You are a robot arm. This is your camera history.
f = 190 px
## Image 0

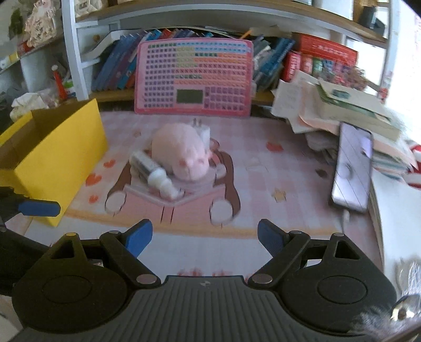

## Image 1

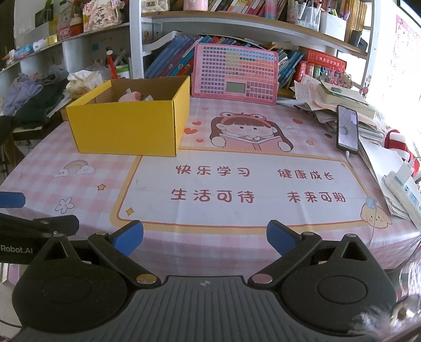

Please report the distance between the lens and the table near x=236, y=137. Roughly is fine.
Roughly 46 cm.
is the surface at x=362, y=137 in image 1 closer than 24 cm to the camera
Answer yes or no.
No.
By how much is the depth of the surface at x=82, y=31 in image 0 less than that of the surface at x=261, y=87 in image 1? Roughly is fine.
23 cm.
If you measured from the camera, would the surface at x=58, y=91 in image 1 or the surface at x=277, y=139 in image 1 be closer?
The surface at x=277, y=139 in image 1.
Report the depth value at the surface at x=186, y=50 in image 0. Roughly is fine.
Roughly 44 cm.
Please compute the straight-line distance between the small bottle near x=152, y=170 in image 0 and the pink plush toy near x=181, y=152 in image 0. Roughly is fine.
Roughly 5 cm.
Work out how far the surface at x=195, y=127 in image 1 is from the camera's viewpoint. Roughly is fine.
Roughly 49 cm.
